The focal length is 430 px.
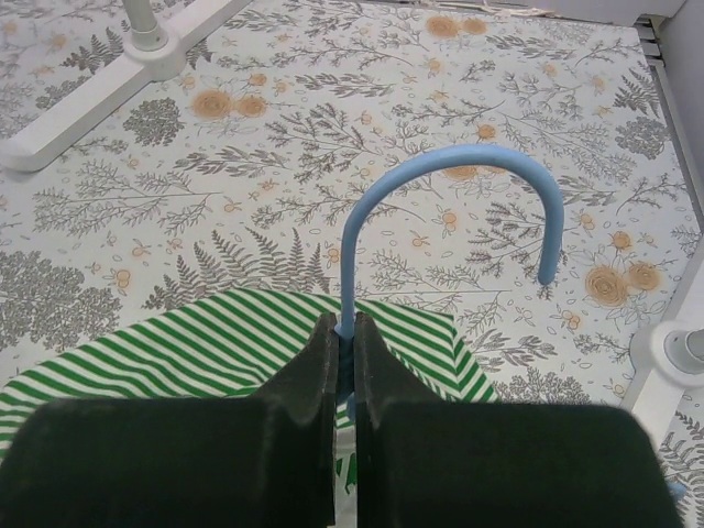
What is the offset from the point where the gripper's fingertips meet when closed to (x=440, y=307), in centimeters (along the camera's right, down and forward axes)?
(7.8, 1.4, 22.8)

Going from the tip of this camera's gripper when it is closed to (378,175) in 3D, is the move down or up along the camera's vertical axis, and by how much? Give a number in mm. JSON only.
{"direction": "up", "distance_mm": 111}

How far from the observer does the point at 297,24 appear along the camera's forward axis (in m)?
0.504

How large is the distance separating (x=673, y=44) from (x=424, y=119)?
0.375 m

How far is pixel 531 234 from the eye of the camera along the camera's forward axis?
0.413 m

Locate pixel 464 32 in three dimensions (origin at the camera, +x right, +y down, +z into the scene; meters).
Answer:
(0.136, -0.287, 0.519)

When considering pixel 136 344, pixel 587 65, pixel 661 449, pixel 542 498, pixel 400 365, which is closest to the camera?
pixel 542 498

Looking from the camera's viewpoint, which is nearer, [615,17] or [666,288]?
[666,288]

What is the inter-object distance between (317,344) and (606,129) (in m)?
0.496

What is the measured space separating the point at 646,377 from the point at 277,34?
1.663 ft

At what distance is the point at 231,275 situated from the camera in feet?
1.231

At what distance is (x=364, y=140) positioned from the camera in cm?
44.4

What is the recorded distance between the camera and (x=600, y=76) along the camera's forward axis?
0.506 m

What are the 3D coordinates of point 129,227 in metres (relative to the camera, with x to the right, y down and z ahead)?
(-0.201, -0.038, 0.387)

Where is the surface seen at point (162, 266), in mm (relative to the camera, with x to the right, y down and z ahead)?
(-165, -2, 374)

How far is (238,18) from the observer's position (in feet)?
1.648

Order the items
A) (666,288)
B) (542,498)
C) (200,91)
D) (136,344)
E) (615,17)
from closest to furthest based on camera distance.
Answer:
1. (542,498)
2. (136,344)
3. (666,288)
4. (200,91)
5. (615,17)

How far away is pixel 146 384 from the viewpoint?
0.312m

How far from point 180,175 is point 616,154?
0.452 m

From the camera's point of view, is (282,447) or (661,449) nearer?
(282,447)

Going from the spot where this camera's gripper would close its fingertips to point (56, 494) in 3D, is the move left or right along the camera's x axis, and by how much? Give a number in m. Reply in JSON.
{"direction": "left", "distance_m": 0.019}

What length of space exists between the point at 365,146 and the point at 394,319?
0.617 ft

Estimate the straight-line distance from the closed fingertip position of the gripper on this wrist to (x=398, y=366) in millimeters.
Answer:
54

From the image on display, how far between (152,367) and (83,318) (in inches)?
3.40

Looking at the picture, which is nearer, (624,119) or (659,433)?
(659,433)

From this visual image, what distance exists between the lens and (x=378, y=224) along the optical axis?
15.94 inches

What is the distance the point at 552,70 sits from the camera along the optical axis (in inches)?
19.84
